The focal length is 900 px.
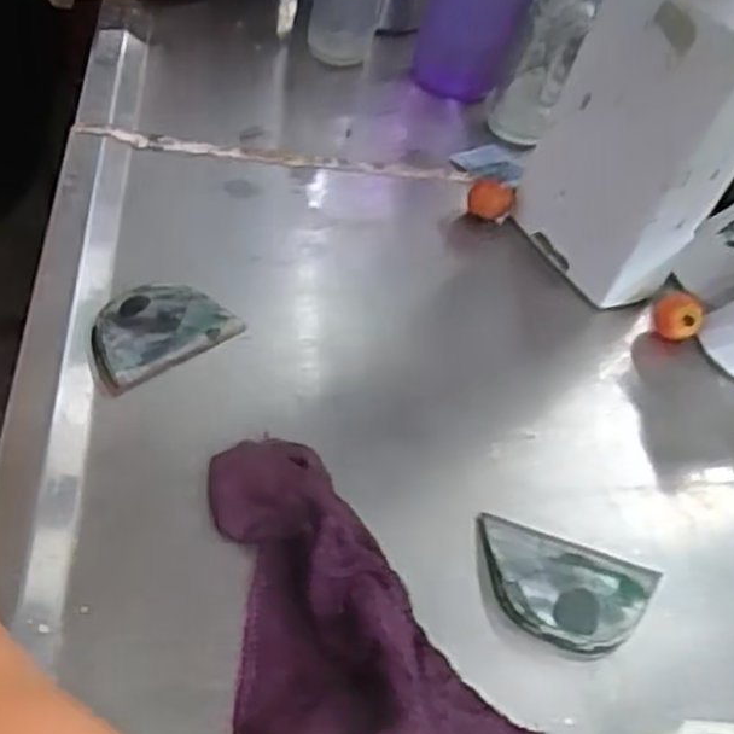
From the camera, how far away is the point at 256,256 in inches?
23.06

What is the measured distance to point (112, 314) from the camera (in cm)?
49.5

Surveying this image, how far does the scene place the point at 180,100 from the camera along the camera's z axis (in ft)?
2.320

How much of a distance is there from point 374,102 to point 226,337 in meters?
0.332

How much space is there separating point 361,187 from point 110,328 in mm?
254

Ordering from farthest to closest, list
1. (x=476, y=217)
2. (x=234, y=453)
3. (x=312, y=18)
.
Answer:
(x=312, y=18)
(x=476, y=217)
(x=234, y=453)

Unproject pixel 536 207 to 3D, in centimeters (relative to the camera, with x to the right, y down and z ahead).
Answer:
(10.6, -10.7, 66.0)

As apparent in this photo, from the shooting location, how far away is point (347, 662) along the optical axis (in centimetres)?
38.3

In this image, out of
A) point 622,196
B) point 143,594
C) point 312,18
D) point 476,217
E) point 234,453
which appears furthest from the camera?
point 312,18

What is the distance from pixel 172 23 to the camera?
2.541 feet

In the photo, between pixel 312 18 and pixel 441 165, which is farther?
pixel 312 18

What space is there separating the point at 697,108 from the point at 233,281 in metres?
0.265

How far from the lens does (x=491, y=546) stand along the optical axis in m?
0.462

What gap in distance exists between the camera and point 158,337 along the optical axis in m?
0.497

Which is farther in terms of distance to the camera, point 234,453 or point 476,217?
point 476,217

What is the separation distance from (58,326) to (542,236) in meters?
0.327

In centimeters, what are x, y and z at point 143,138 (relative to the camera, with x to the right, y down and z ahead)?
(-16.2, -16.4, 63.5)

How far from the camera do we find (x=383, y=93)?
77.5 centimetres

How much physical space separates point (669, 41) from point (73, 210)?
0.357m

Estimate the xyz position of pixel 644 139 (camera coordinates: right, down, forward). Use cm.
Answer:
(14.7, -12.7, 56.8)

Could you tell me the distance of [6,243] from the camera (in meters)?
1.575

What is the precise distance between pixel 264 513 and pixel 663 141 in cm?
30.7
